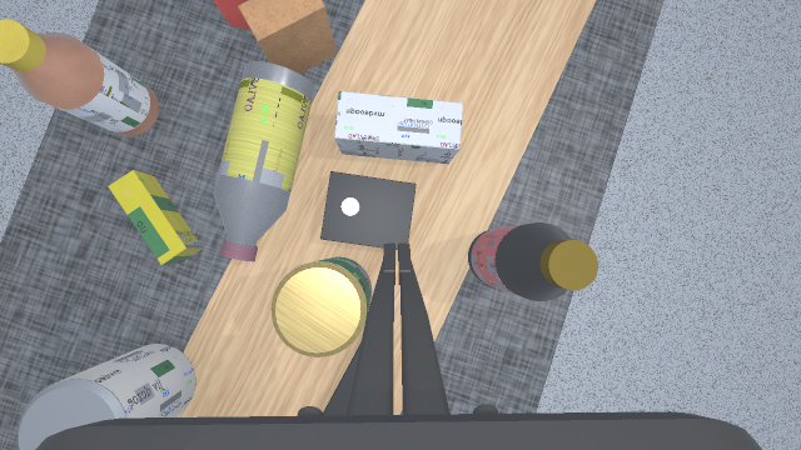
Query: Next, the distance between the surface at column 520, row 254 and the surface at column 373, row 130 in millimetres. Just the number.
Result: 161
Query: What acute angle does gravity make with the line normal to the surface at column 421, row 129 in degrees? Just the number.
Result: 0
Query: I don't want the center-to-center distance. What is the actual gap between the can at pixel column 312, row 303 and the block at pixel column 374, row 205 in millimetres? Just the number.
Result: 14
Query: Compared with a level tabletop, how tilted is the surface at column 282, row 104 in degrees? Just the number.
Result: 30
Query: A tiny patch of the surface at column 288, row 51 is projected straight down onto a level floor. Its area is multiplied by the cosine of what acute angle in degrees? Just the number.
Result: 90
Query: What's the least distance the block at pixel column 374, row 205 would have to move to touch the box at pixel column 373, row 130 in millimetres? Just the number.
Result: 23
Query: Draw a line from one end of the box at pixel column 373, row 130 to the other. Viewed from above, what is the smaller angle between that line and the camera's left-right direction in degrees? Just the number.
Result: 5
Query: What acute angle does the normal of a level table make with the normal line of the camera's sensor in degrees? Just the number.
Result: 4
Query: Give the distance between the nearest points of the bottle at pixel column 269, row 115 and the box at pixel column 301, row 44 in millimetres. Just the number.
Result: 8
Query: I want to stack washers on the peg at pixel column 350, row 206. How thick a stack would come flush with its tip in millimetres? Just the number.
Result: 7
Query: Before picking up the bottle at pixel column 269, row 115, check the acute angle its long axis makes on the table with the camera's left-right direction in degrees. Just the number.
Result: 78
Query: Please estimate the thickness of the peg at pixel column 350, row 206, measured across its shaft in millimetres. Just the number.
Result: 16
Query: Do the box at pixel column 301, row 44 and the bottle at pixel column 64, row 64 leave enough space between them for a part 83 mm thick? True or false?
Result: true
